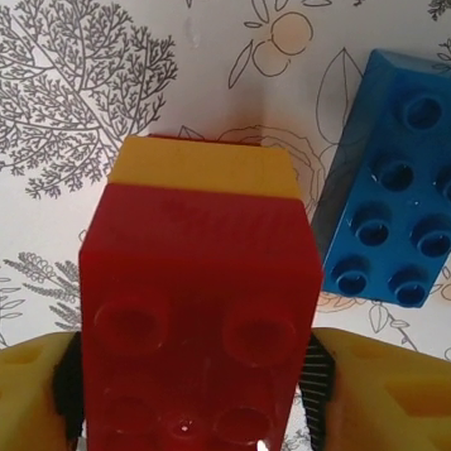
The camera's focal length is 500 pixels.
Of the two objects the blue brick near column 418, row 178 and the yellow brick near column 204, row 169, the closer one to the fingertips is the yellow brick.
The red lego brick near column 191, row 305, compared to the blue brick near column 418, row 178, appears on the left side in the image.
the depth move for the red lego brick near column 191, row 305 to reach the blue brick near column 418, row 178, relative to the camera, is farther
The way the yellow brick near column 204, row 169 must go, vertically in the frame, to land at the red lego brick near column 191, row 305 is down.
